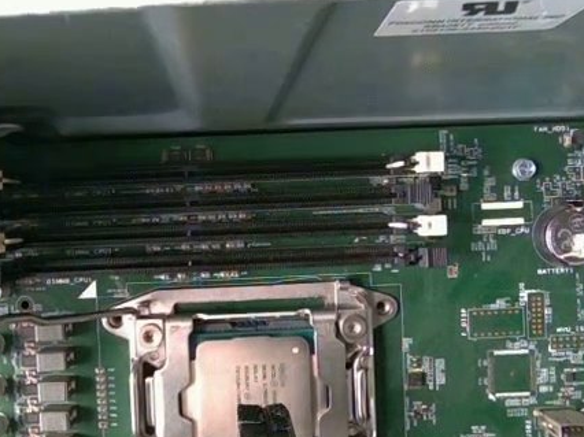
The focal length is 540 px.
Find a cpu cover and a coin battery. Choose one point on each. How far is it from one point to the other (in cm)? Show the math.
Cpu cover: pixel (146, 385), depth ≈ 18.7 cm
Coin battery: pixel (572, 234), depth ≈ 18.6 cm
Offset in the image plane ≈ 15.6 cm
Depth offset = 18.7 − 18.6 = 0.1 cm
Distance = √(offset in the image plane² + depth offset²) = √(15.6² + 0.1²) = 15.6 cm
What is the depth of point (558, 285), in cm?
19.2
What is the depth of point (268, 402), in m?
0.183
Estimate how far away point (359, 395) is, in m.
0.184
